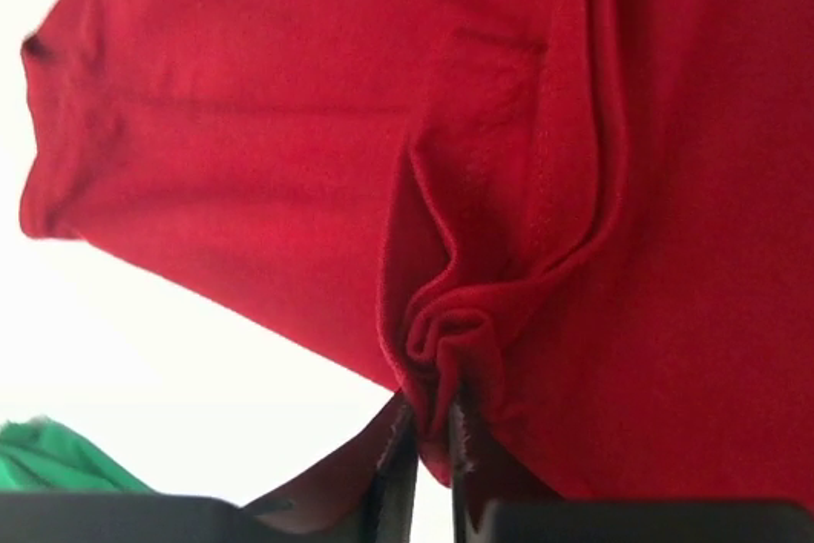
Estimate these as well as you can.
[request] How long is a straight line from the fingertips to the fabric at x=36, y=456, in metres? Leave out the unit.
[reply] 0.268
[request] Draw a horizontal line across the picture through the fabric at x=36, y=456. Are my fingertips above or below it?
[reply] above
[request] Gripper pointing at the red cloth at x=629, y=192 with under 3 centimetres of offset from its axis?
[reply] no
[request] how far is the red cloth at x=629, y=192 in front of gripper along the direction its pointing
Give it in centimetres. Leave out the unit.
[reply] 3.8
